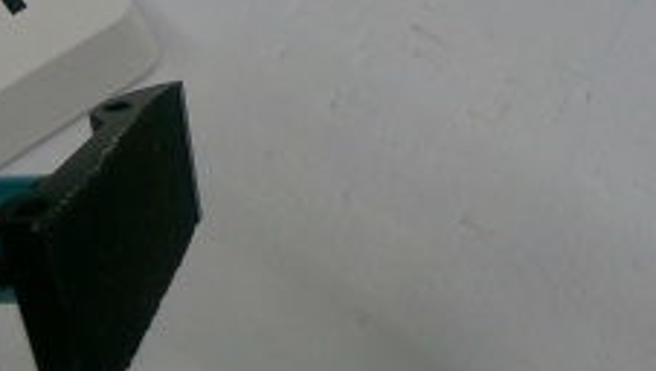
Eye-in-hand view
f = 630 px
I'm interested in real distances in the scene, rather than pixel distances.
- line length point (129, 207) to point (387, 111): 0.13 metres
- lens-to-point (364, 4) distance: 0.23 metres
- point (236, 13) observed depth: 0.23 metres
